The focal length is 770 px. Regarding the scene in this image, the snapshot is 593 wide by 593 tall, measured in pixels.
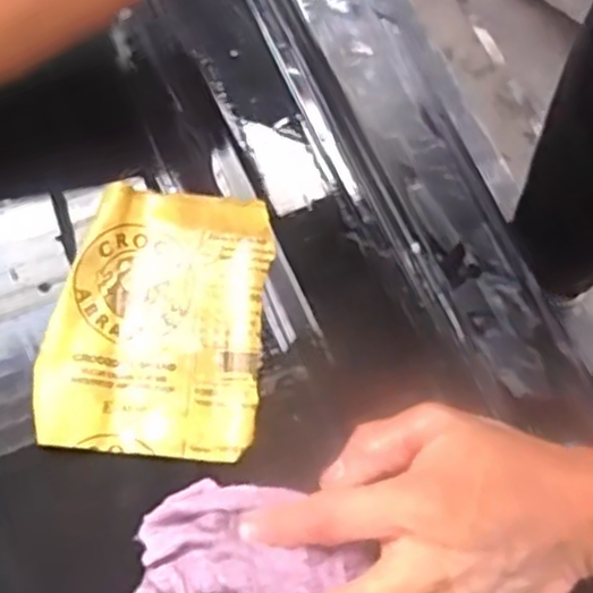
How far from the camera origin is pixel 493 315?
0.442 m

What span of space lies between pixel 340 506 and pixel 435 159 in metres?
0.227

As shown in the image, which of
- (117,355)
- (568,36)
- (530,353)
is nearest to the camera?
(117,355)

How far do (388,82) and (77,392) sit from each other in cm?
26.9

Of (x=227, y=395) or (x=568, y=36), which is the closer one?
(x=227, y=395)

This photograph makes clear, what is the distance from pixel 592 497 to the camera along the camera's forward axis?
37.8 centimetres

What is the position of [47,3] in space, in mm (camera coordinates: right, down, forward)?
(-117, -138, 345)

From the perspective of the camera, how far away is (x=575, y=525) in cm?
37.9

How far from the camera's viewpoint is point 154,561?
1.215 feet

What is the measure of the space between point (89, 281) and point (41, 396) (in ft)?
0.208

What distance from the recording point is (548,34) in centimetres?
200.1

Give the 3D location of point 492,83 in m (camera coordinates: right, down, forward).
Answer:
(0.499, -0.550, 2.001)

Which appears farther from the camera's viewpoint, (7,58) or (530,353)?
(530,353)

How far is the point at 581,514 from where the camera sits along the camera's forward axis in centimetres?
37.8

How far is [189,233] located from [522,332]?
7.59 inches

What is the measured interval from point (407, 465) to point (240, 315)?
112 millimetres

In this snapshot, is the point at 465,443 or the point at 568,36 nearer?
the point at 465,443

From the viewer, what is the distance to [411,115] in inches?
18.91

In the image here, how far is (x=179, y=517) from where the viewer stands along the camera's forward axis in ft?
1.238

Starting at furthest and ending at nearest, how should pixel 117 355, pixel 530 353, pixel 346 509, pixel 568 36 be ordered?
pixel 568 36, pixel 530 353, pixel 117 355, pixel 346 509

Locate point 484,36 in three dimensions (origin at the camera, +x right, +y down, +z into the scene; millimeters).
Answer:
(374, -522, 1551)

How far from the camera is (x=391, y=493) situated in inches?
14.16

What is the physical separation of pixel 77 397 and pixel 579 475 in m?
0.242
